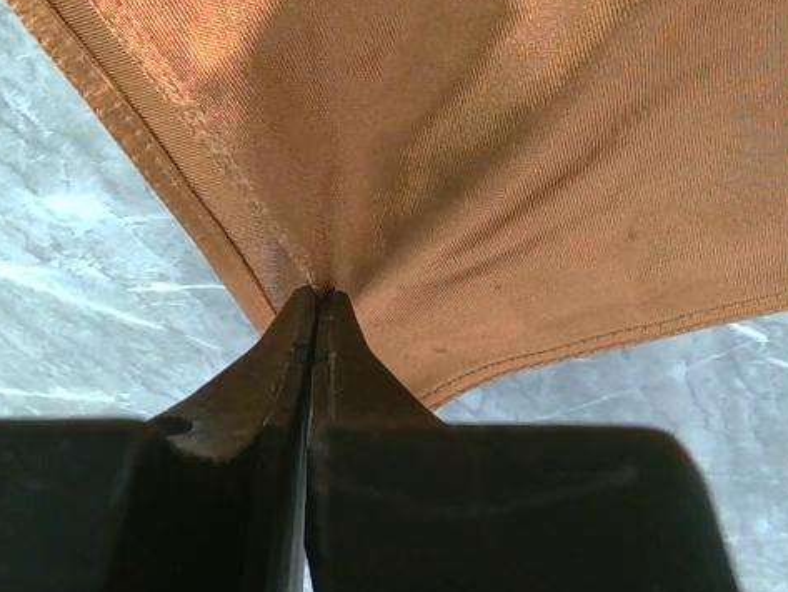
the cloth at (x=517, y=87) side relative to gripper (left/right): right
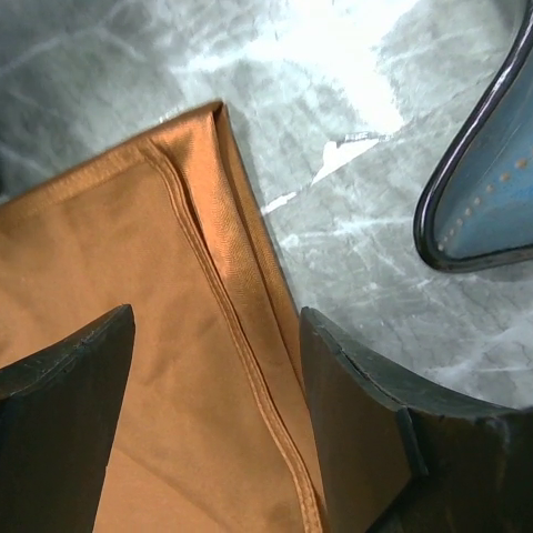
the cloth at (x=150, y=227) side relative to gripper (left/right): left
